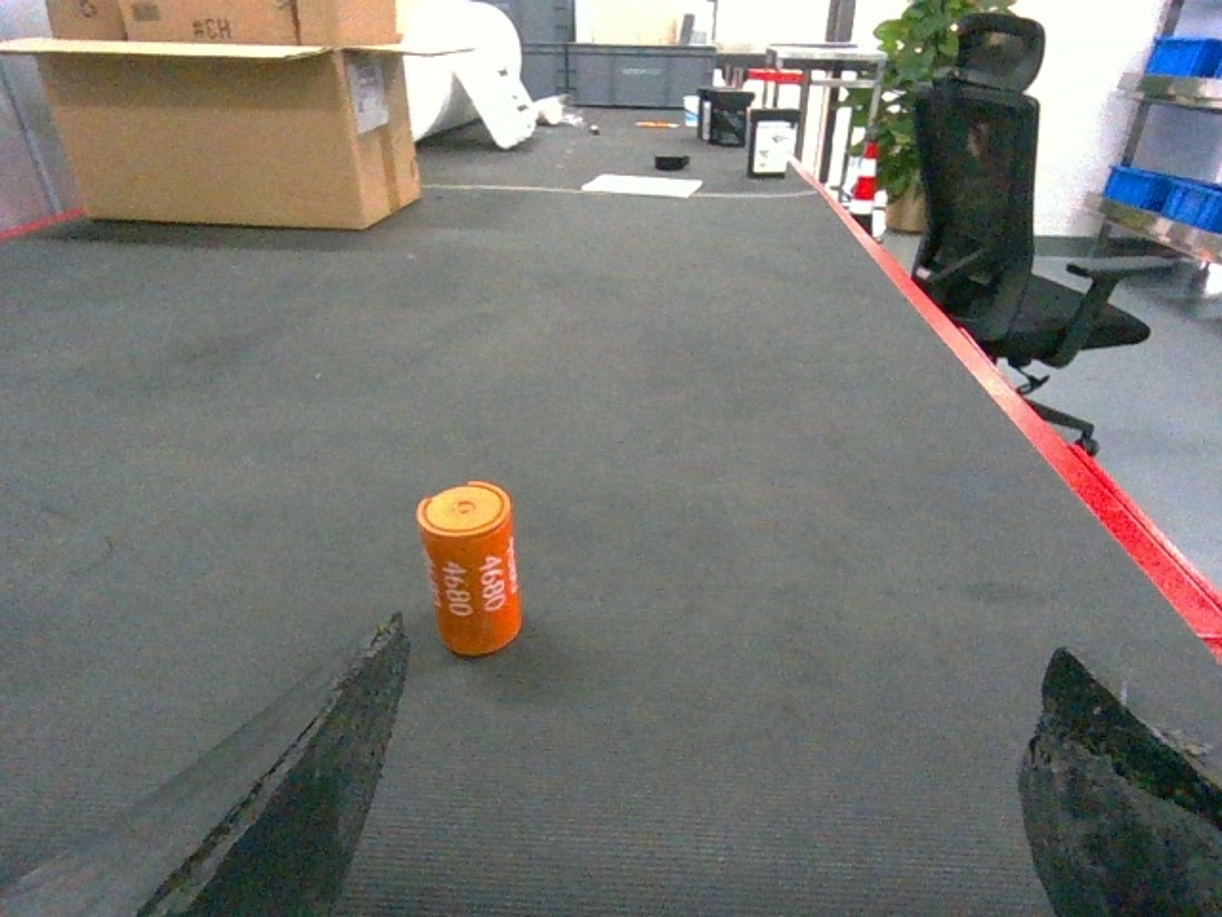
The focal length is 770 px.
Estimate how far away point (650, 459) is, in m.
0.586
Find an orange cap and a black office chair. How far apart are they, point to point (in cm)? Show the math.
Orange cap: at (468, 568), depth ≈ 36.8 cm
Black office chair: at (1005, 211), depth ≈ 176.8 cm
Difference in the image plane ≈ 116.3 cm
Depth difference = 176.8 - 36.8 = 140.0 cm
Straight-line distance = sqrt(difference in the image plane^2 + depth difference^2) = sqrt(116.3^2 + 140.0^2) = 182.0 cm
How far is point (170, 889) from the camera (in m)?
0.060
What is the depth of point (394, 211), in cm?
126.5
